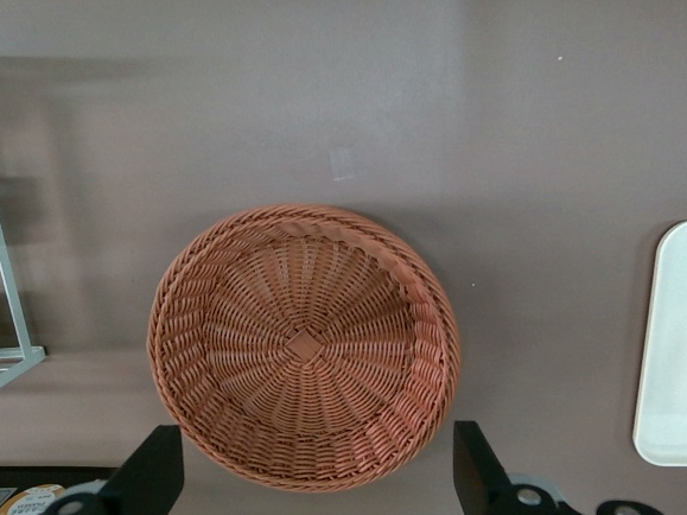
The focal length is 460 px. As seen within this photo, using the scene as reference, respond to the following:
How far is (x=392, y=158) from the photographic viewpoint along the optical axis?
443 millimetres

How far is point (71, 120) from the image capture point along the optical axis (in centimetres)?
45.6

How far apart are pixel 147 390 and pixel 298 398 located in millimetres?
175

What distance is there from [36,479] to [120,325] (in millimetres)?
213

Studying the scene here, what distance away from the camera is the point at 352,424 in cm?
48.9

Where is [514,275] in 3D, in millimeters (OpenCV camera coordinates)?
(172, 18, 460)

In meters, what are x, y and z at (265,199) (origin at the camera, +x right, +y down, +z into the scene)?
(-0.078, -0.057, 0.460)

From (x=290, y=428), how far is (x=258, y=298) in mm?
147

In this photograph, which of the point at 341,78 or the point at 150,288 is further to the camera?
the point at 150,288

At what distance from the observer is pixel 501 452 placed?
0.504m

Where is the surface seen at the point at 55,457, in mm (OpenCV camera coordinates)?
(-344, 239, 548)

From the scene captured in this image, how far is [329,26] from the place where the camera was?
16.55 inches

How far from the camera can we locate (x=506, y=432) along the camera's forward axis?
0.499 m

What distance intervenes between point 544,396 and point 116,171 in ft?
1.646

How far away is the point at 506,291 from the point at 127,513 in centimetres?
41.6

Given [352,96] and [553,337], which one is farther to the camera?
[553,337]

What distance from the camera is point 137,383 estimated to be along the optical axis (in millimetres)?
518

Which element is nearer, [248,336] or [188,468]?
[248,336]

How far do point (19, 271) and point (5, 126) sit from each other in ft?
0.492

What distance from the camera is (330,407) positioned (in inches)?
19.33

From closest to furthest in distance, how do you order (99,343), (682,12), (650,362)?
1. (682,12)
2. (650,362)
3. (99,343)

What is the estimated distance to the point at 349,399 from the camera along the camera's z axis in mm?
487

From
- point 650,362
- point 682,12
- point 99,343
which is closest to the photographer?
point 682,12
